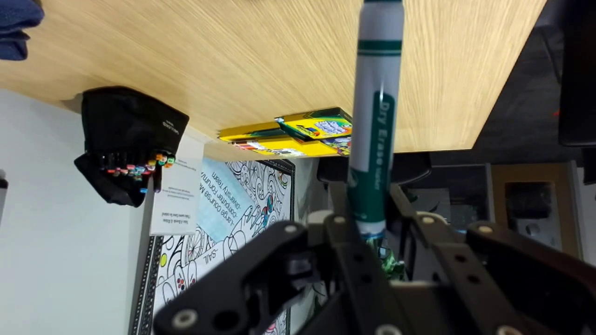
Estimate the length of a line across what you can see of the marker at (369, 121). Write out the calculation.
Physical size ≈ 1.7 cm
Edges: (352, 120), (395, 124)
Size in pixels = sqrt((395 - 352)^2 + (124 - 120)^2) = 43 px
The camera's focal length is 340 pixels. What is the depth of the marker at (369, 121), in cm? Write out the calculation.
Depth = focal length * physical size / size in pixels = 340 * 1.7 / 43 = 13.4 cm
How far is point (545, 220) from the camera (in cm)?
402.6
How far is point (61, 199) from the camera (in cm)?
77.7
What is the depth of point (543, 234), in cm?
400.7
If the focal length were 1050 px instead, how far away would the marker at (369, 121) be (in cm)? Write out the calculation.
Depth = focal length * physical size / size in pixels = 1050 * 1.7 / 43 = 41.5 cm
